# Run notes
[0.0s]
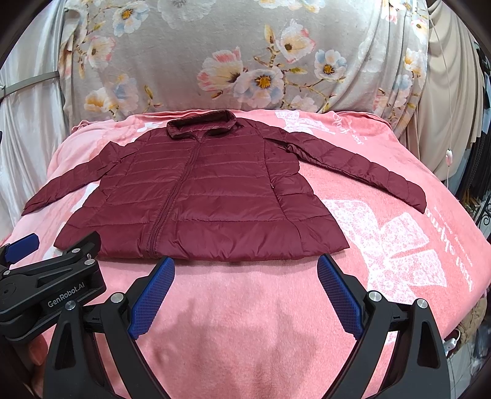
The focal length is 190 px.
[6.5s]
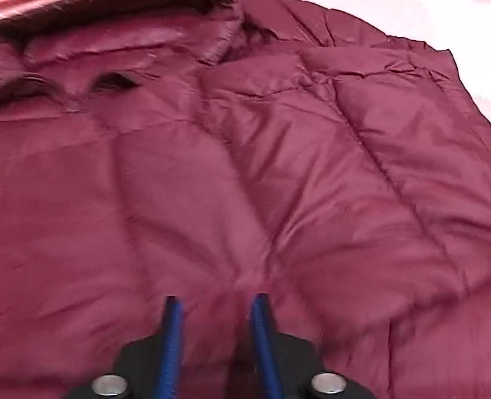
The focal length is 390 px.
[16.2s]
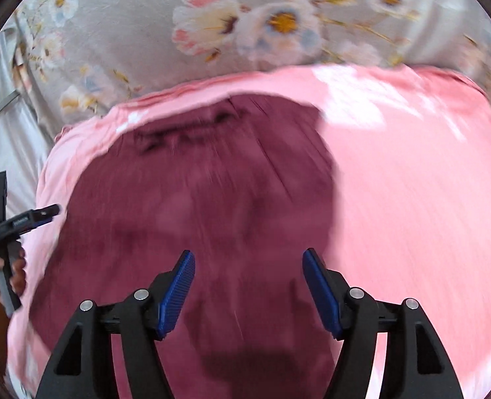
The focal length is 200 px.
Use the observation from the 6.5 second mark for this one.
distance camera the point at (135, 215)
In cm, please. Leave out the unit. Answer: 17.1
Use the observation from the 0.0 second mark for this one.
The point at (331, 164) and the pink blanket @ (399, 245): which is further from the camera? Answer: point at (331, 164)
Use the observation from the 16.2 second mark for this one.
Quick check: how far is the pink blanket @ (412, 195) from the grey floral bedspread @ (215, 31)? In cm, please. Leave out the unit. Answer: 49.4
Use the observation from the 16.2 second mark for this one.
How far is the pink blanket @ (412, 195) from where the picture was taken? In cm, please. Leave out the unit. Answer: 17.8
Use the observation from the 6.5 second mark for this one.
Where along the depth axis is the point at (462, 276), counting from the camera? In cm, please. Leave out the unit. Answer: 13.7
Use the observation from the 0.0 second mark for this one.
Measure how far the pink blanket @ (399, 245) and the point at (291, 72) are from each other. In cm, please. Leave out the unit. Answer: 73.9
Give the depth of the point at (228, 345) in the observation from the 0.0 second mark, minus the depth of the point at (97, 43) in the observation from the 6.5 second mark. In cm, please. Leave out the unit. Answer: -13.5
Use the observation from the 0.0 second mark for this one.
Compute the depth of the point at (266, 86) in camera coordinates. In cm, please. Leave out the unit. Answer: 67.0
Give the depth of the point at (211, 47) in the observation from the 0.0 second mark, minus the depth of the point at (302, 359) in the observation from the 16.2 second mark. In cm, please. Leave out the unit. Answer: 38.8
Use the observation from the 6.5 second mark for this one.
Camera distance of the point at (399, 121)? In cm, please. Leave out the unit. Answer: 17.8
